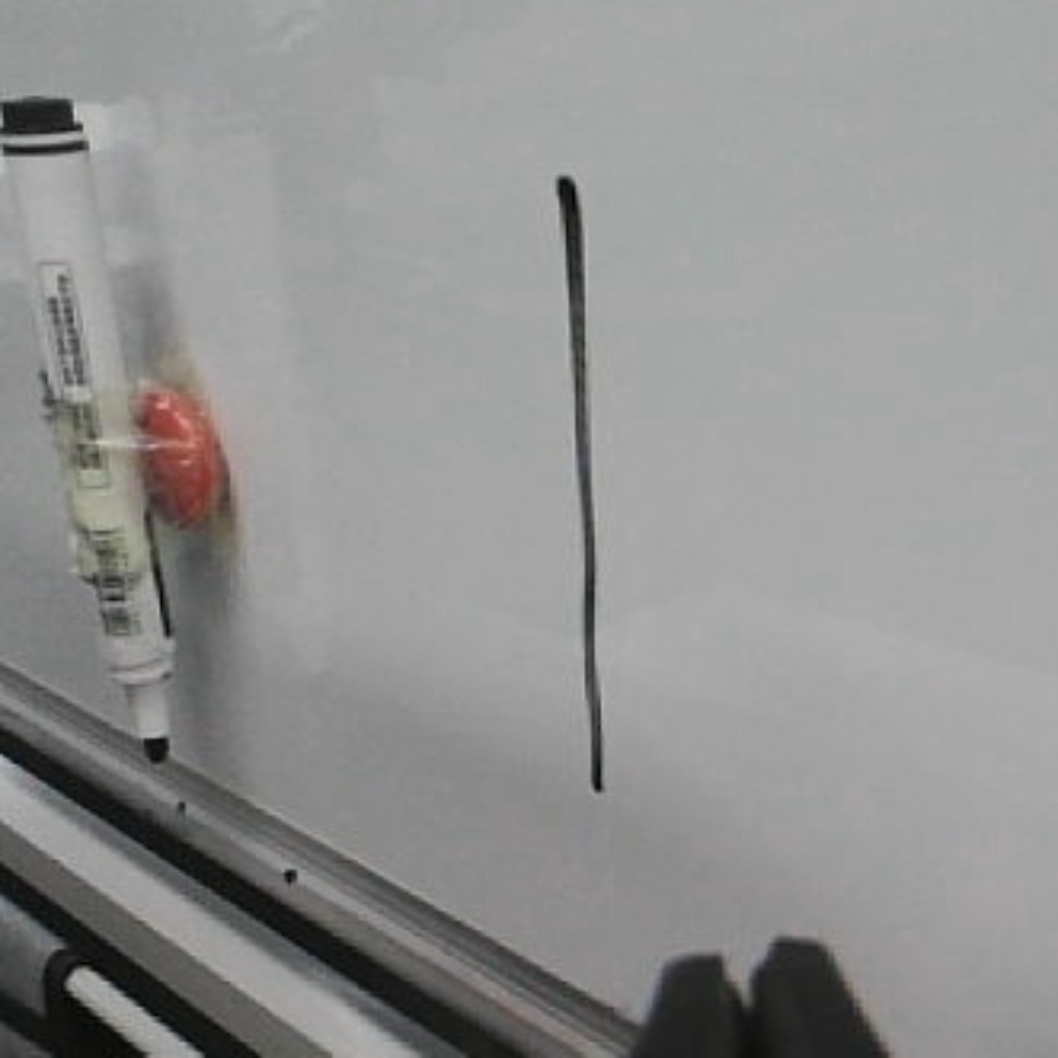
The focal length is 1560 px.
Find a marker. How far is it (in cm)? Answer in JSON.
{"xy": [43, 139], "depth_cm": 28.2}
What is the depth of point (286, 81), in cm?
26.8
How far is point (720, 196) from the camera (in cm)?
21.2
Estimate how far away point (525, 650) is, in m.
0.27
